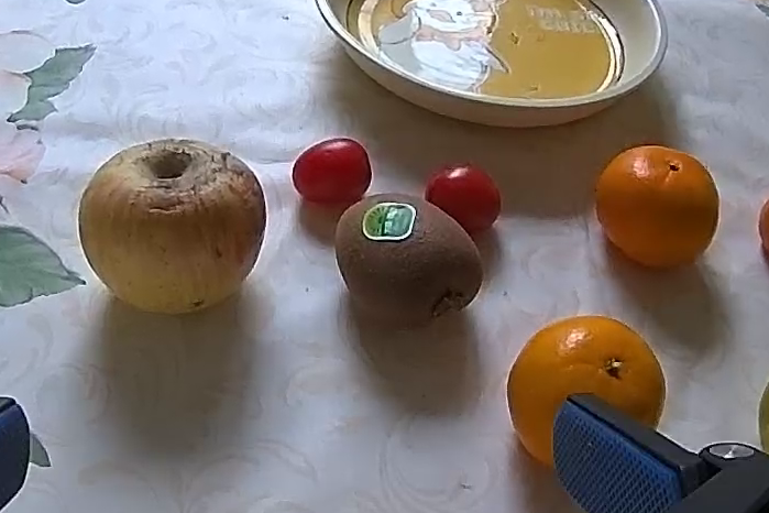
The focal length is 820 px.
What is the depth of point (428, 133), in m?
0.400
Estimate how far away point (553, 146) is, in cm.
39.3
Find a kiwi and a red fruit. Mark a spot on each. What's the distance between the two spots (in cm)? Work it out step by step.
Kiwi: pixel (408, 265), depth ≈ 30.0 cm
Red fruit: pixel (329, 176), depth ≈ 35.6 cm
Gap across the image ≈ 4.4 cm
Depth gap = 35.6 - 30.0 = 5.6 cm
Total distance = sqrt(gap across the image^2 + depth gap^2) = sqrt(4.4^2 + 5.6^2) = 7.1 cm
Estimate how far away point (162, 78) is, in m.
0.429
